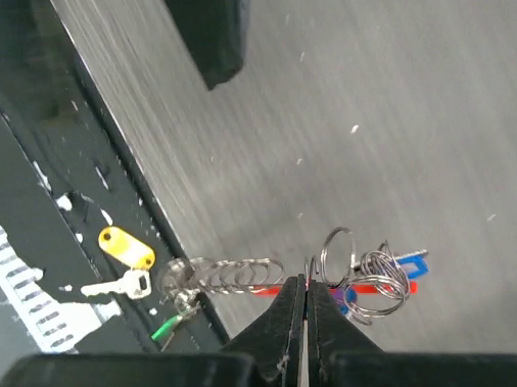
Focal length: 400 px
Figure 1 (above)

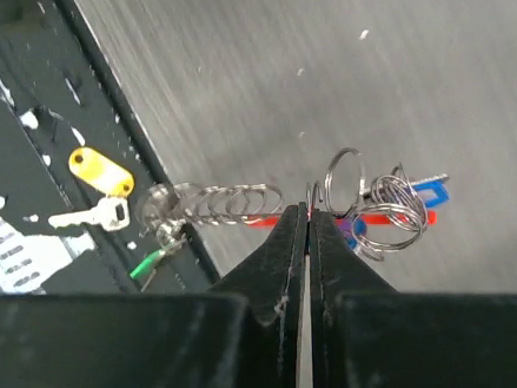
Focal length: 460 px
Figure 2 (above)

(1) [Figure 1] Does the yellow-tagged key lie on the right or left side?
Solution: left
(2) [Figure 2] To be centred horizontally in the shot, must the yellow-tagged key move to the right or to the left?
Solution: right
